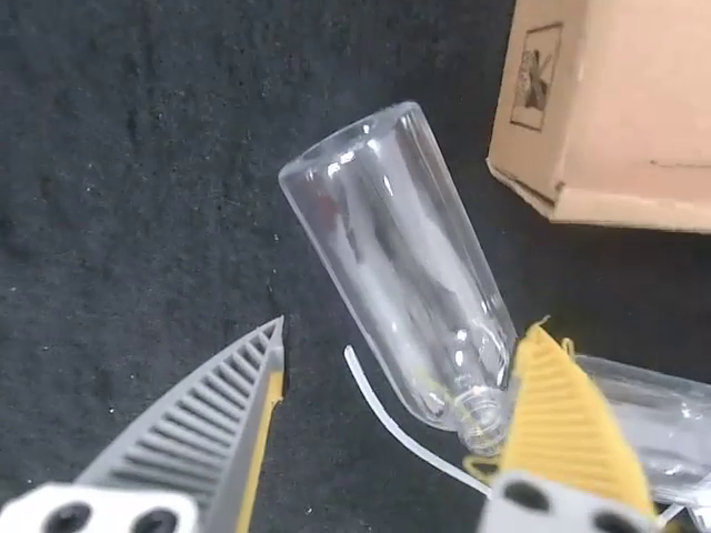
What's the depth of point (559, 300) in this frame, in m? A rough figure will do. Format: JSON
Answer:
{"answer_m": 0.18}
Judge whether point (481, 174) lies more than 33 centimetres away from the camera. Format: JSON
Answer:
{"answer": false}
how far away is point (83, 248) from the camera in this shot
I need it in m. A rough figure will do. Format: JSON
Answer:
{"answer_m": 0.17}
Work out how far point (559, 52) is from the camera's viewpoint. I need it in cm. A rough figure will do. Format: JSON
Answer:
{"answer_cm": 11}
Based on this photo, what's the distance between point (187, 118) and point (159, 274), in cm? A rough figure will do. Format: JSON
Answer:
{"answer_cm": 5}
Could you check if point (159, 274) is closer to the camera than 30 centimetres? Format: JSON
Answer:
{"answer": true}
